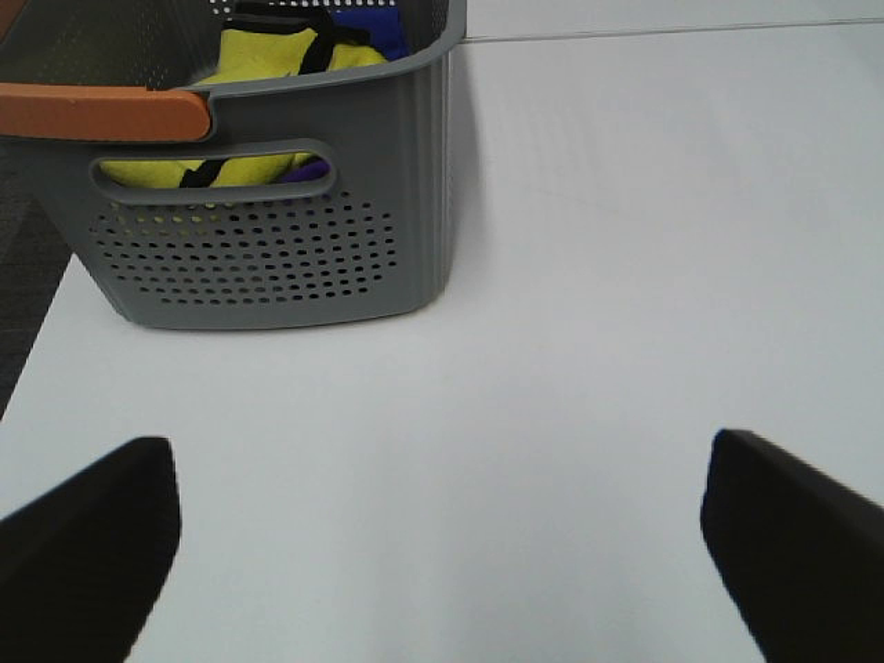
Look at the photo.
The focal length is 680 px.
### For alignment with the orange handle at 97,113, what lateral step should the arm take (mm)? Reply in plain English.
Close to 135 mm left.

